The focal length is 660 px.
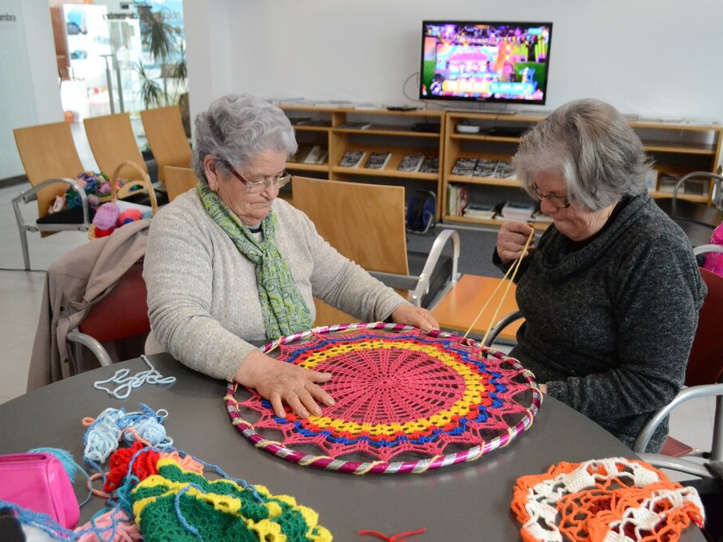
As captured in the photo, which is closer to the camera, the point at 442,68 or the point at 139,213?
the point at 139,213

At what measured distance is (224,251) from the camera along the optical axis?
5.10 feet

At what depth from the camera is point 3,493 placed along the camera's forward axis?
844mm

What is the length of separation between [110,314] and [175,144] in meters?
3.80

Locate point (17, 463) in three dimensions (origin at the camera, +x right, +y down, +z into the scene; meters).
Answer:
(-0.45, 0.25, 0.86)

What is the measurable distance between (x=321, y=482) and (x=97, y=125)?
425 centimetres

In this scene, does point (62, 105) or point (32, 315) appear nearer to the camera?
point (32, 315)

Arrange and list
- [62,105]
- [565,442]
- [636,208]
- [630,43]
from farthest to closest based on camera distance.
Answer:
[62,105] > [630,43] > [636,208] > [565,442]

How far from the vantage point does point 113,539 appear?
0.85 m

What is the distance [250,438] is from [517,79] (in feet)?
14.7

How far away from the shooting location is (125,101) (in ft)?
22.7

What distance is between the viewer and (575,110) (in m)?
1.39

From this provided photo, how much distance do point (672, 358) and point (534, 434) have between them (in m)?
0.42

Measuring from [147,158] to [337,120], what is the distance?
6.77 feet

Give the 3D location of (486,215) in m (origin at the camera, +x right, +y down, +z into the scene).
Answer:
(1.02, -0.45, 5.35)

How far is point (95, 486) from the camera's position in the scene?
3.29 feet

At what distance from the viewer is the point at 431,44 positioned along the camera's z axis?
5100 millimetres

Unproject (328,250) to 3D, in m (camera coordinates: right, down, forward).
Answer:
(-0.09, -0.06, 1.81)

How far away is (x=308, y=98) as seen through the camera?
590 cm

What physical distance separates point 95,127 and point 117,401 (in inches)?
152

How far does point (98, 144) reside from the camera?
15.1 feet

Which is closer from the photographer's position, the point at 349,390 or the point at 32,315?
the point at 349,390

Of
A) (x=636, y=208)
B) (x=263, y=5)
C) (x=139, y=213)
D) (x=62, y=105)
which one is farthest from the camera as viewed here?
(x=62, y=105)
